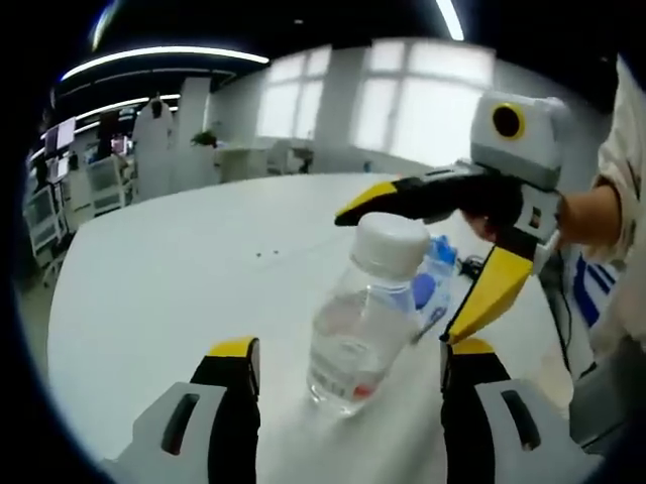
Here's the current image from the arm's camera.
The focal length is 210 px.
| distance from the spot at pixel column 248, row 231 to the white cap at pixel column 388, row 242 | 42.6 cm |
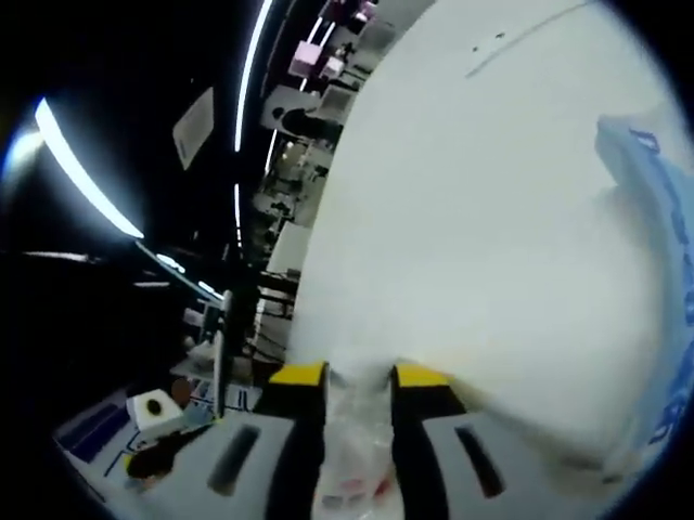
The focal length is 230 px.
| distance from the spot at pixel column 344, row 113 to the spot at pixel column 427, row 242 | 271.2 cm |
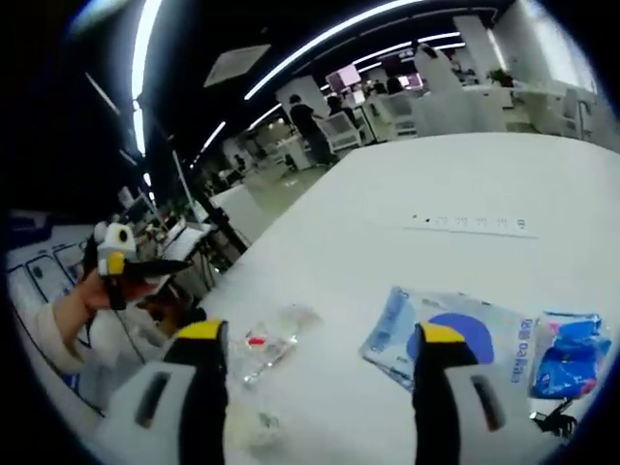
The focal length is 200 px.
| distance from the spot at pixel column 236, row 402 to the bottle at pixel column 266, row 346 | 13.2 cm |
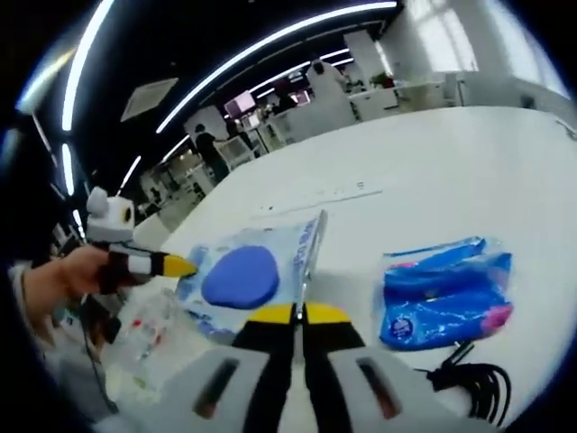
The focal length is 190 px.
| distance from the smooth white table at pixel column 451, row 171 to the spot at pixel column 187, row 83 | 456.9 cm |
